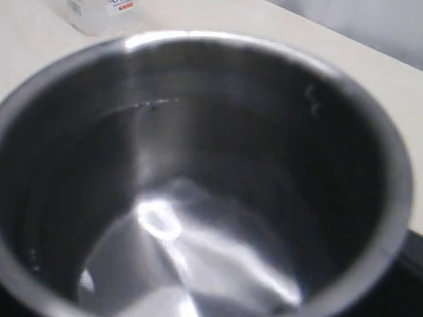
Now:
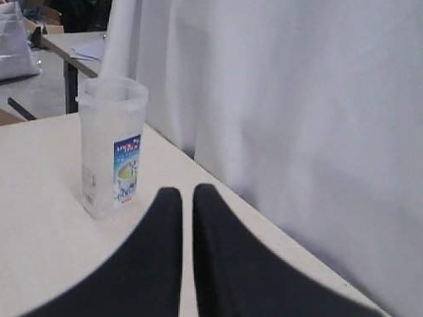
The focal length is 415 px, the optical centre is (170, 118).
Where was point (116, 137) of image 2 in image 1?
out of view
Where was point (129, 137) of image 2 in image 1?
out of view
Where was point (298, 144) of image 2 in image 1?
out of view
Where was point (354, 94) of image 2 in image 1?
out of view
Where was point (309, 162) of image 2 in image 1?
out of view
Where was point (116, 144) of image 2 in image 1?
out of view
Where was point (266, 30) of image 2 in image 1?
out of view
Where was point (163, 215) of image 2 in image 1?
on the gripper
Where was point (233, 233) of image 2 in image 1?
on the gripper
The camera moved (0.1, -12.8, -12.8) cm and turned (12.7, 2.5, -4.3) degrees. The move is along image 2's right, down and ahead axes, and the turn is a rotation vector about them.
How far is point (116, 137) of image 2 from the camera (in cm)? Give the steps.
In image 1: out of view, so can't triangulate
Depth ≈ 48.9 cm
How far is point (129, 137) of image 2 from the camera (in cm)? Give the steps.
In image 1: out of view, so can't triangulate
Depth ≈ 49.8 cm
